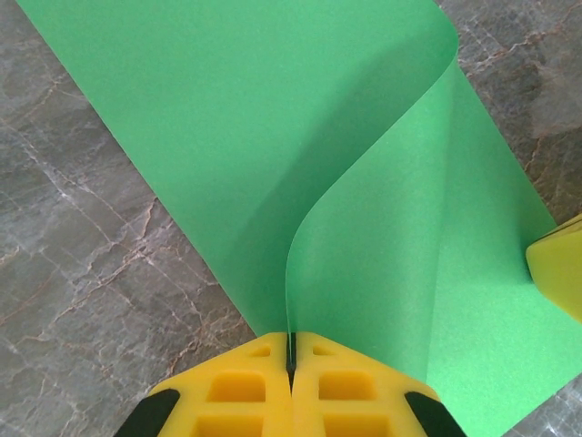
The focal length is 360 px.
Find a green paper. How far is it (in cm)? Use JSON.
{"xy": [316, 140], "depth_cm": 10.2}
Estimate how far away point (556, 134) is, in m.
0.111
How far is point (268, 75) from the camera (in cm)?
10.0
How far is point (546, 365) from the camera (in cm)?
11.0
